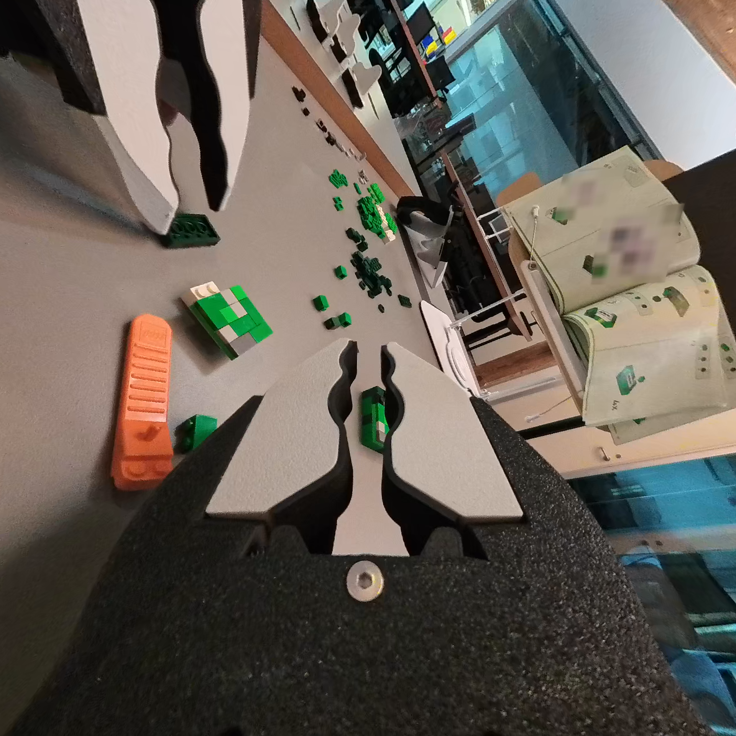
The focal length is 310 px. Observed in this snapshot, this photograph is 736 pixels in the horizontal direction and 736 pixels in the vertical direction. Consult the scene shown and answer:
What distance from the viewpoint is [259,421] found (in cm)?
8.5

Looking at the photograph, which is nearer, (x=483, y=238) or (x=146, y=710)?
(x=146, y=710)

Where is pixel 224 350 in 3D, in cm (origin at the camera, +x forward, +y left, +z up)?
(15.5, 7.2, 0.9)

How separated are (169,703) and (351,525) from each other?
172mm

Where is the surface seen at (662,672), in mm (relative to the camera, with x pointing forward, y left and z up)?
(44, -42, -43)

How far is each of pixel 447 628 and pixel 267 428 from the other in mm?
58

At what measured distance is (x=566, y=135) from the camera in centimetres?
380.0

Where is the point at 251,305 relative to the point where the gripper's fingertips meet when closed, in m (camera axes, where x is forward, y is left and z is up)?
(0.031, 0.066, 0.026)

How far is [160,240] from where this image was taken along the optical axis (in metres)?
0.161

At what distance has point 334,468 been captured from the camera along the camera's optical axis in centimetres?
7.2

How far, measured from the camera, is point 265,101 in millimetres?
316

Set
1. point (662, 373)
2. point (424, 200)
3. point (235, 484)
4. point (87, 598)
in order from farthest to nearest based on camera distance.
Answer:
point (424, 200)
point (662, 373)
point (87, 598)
point (235, 484)

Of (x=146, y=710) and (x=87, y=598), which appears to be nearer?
(x=146, y=710)

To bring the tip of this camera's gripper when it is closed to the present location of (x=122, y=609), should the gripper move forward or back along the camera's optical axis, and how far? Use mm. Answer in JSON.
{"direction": "back", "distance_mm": 94}

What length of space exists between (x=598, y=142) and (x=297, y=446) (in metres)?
5.149

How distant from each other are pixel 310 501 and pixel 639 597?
381.7 cm

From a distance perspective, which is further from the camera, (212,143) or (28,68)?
(212,143)

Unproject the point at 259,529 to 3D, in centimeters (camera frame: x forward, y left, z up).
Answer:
(6.1, 2.1, -3.2)

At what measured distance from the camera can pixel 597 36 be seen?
3.503 meters

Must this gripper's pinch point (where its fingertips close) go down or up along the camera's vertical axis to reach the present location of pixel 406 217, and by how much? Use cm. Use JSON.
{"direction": "up", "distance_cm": 27.2}

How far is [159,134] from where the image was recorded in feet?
0.402

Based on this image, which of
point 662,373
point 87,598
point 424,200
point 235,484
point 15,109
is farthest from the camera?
point 424,200

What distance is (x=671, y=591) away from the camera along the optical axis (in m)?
2.522

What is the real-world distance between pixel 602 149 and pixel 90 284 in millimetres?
5090

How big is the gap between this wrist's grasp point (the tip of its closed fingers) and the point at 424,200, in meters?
0.519

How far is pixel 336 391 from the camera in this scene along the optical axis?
0.318ft

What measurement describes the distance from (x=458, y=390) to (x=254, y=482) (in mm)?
64
